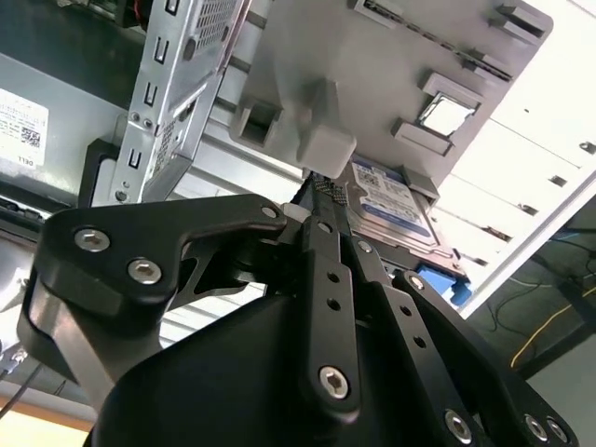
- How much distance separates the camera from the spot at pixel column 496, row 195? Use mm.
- 392 mm
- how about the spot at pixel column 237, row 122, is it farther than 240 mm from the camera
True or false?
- true
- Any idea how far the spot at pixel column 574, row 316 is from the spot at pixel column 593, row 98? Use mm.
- 1643 mm
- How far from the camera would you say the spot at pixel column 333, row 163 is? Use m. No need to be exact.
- 0.22 m
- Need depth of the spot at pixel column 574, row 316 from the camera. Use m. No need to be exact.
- 1.58 m
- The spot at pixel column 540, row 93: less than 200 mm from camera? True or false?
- false
